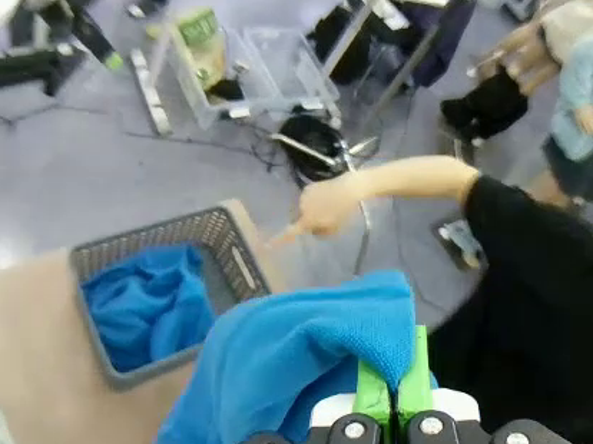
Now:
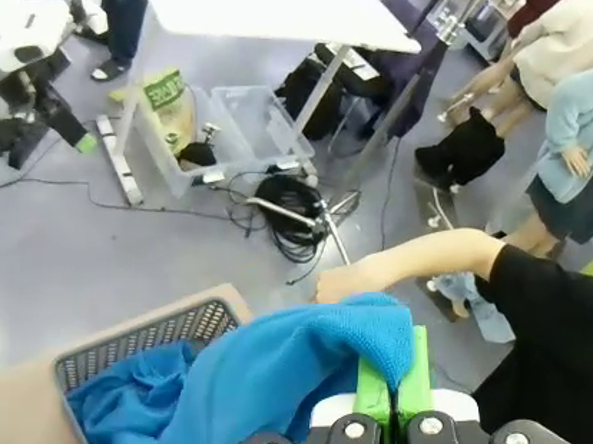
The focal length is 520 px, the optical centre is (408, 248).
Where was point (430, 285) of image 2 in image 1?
[442, 233]
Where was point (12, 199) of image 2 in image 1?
[45, 124]
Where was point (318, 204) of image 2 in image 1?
[338, 144]
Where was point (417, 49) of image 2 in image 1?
[444, 2]
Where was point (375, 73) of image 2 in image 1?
[406, 24]
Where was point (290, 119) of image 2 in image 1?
[318, 63]
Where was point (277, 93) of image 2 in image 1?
[308, 38]
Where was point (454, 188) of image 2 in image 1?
[476, 141]
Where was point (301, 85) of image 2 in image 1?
[331, 31]
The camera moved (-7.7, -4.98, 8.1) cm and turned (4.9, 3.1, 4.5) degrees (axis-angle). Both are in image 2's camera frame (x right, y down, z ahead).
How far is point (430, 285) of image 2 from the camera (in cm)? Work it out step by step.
Same point in image 1: (442, 233)
Lens distortion: small
Without the rotation = (442, 233) rotated by (-4.9, -3.1, -4.5) degrees = (414, 276)
Parallax in x = 414 − 430 = -16 px
Pixels from centre = 414 − 408 = 6 px
Depth = (focal length × move right − pixels from centre × move ahead) ÷ parallax = (520 × (-7.7) − 6 × 8.1) ÷ (-16) = (-4004 − 48.6) ÷ (-16) = -4052.6 ÷ (-16) = 253.3 cm
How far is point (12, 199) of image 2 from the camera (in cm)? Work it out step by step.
Same point in image 1: (45, 124)
Lens distortion: too large to triangulate
Depth ≈ 156.8 cm
